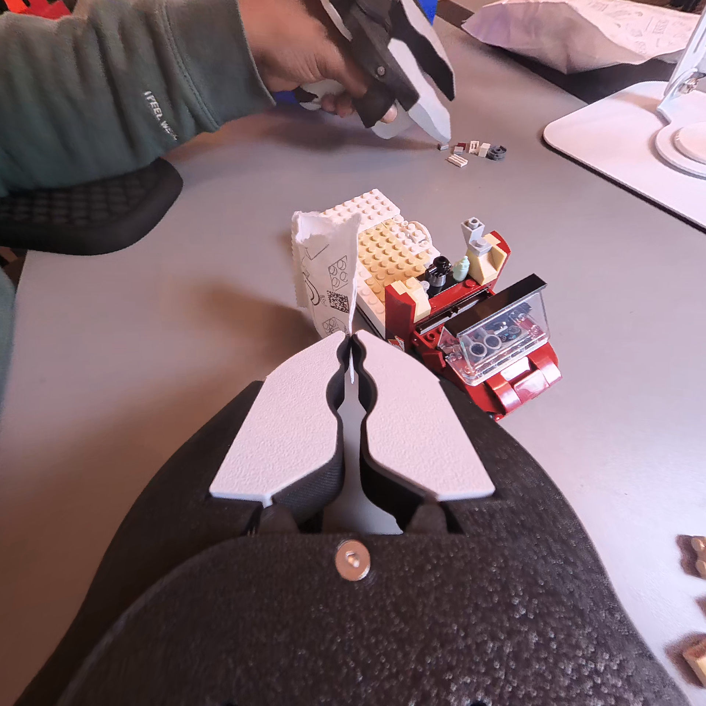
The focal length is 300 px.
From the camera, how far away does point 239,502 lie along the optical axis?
62mm

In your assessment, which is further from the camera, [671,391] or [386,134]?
[386,134]

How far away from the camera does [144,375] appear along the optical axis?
0.633ft

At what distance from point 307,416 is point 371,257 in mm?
146

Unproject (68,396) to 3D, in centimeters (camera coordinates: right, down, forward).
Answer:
(-18.2, 2.8, 19.0)

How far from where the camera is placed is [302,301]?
17.2cm

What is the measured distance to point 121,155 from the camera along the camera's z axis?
0.26m

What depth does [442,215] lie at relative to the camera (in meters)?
0.24

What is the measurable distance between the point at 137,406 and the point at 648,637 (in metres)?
0.27

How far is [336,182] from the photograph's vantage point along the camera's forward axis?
27.6cm

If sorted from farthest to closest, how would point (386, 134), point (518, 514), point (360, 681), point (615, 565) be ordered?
1. point (386, 134)
2. point (615, 565)
3. point (518, 514)
4. point (360, 681)

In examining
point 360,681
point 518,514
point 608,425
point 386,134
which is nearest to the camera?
point 360,681

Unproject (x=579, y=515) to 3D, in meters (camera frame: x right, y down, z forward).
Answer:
(0.105, 0.075, 0.137)

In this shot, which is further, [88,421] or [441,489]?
[88,421]

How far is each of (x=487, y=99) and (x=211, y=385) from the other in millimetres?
405

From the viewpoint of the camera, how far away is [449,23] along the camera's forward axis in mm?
438

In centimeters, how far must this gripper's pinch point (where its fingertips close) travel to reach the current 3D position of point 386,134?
24.1

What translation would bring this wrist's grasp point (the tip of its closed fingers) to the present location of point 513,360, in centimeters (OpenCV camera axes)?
(7.2, 1.1, -1.2)

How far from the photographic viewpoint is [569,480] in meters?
0.14

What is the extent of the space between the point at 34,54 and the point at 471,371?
0.38 metres

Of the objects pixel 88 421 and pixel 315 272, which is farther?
pixel 88 421

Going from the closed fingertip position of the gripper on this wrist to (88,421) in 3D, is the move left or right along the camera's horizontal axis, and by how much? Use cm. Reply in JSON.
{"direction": "left", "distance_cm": 16.1}

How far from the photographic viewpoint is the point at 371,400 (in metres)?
0.09

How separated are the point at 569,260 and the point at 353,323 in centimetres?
15.9

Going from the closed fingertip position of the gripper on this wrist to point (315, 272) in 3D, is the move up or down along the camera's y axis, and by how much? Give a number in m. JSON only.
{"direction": "up", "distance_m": 0.030}

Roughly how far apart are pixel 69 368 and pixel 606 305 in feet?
1.17

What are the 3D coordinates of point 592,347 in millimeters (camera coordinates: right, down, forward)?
(143, -3, 176)
